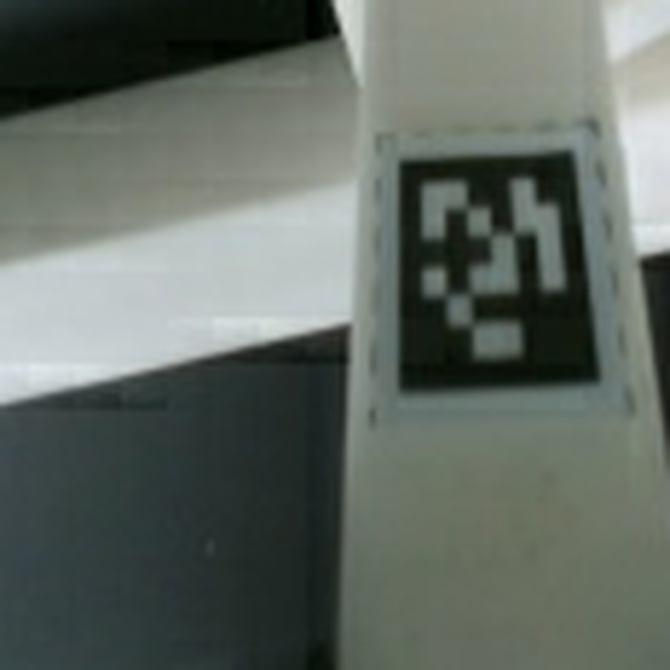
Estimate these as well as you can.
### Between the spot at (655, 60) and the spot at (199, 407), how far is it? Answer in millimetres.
130 millimetres

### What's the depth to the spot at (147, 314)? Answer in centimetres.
19.0 centimetres from the camera.

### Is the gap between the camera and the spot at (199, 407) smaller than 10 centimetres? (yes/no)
No.

